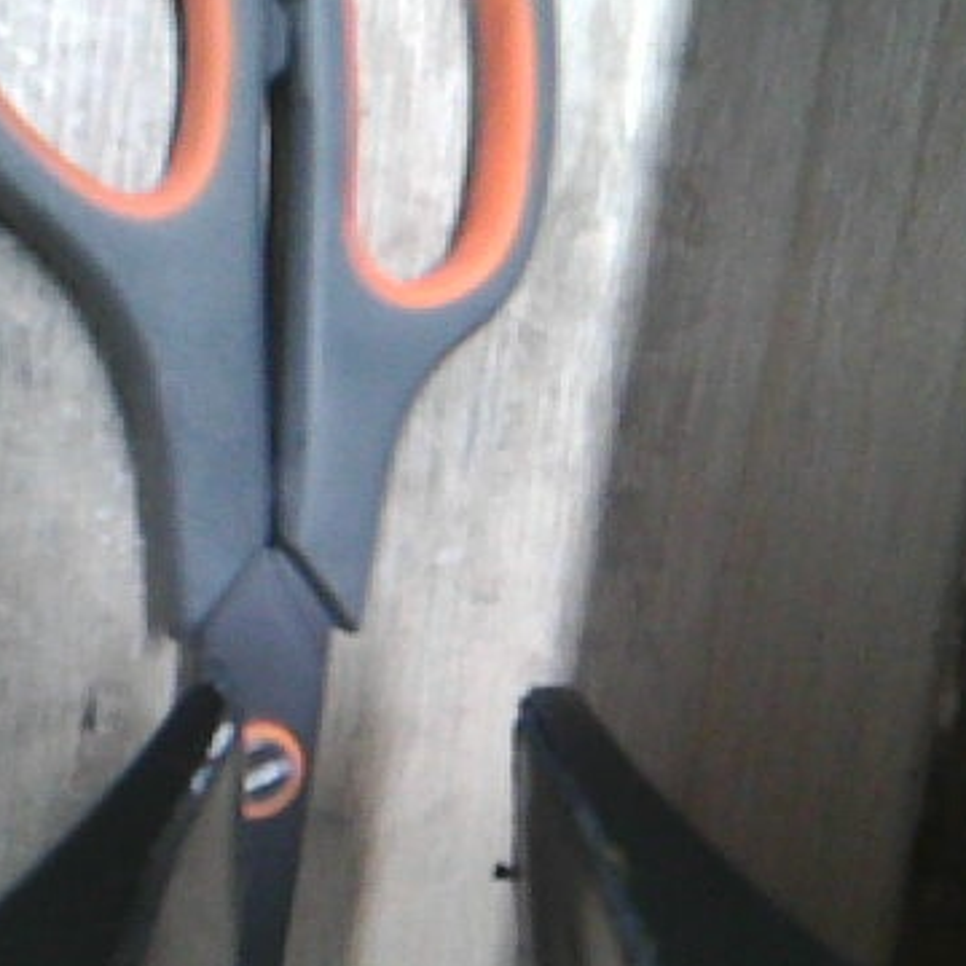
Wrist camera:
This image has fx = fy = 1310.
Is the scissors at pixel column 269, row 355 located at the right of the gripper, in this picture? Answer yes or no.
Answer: No.
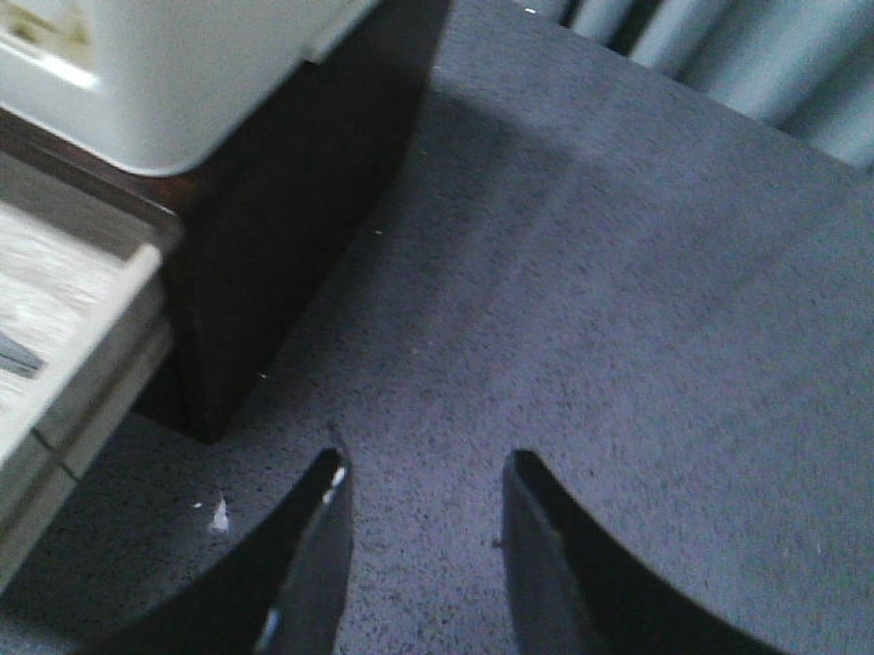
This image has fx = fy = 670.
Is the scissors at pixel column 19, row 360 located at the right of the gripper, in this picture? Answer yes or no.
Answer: No.
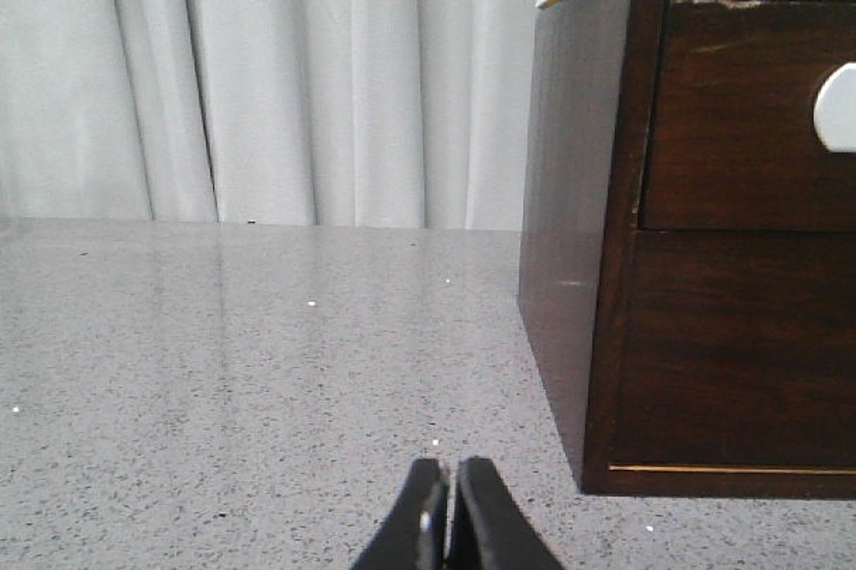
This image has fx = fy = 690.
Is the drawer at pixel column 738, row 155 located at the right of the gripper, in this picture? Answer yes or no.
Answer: Yes.
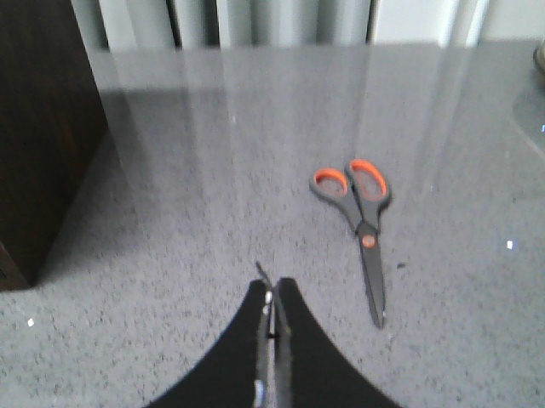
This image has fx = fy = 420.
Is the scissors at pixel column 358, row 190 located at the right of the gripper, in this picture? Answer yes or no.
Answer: Yes.
